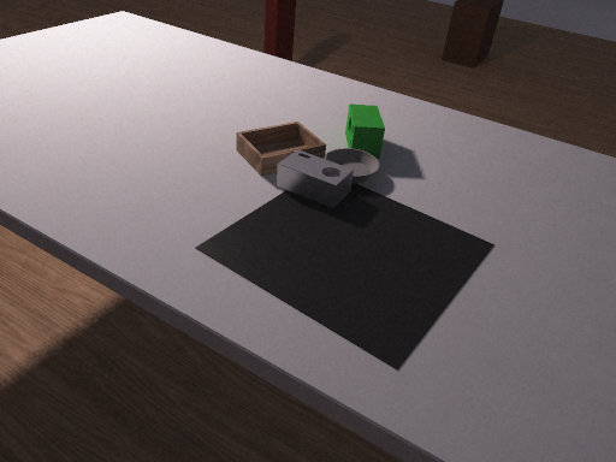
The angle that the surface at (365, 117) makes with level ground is 0°.
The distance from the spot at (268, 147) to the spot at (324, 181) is 16.4 cm.
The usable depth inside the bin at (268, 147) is 2.4 cm.
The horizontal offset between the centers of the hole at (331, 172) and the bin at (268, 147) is 12.4 cm.
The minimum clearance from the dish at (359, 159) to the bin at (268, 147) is 0.7 cm.
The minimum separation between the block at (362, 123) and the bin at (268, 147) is 4.6 cm.
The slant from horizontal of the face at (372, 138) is 90°.
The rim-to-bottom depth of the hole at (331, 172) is 0.8 cm.
